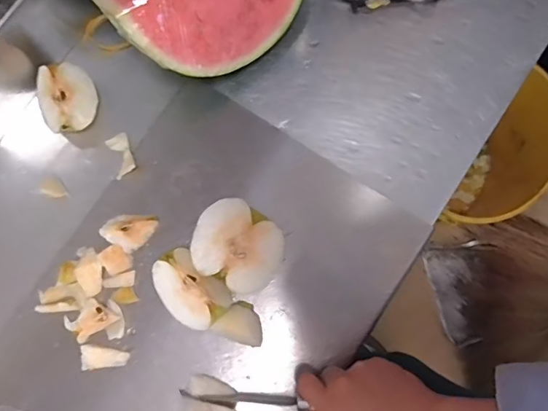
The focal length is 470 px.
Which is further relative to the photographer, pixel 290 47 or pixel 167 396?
pixel 290 47

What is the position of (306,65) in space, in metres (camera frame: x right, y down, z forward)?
(0.034, -0.147, 0.498)

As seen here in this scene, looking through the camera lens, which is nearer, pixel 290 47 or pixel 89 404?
pixel 89 404

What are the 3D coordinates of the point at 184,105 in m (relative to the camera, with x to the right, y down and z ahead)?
(-0.095, -0.106, 0.497)

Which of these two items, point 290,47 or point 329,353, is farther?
point 290,47

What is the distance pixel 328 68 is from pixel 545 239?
852mm

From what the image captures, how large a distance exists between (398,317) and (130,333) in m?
0.939

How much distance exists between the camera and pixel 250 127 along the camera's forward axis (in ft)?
1.608

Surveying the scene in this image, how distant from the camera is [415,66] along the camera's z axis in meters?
0.510

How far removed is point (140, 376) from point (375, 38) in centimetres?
42.1

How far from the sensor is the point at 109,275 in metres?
0.453

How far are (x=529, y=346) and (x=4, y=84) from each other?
1.168 metres

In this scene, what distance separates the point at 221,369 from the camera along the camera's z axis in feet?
1.481

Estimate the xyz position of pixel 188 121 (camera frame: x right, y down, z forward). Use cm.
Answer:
(-9.0, -8.8, 49.1)

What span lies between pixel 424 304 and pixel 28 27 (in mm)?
1092

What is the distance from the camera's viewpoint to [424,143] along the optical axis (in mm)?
492

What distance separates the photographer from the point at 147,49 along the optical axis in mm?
400

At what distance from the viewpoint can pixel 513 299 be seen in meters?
1.134

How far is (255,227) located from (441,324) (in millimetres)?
960

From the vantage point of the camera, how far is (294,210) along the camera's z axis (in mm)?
476

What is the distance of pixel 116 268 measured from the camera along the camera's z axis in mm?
456
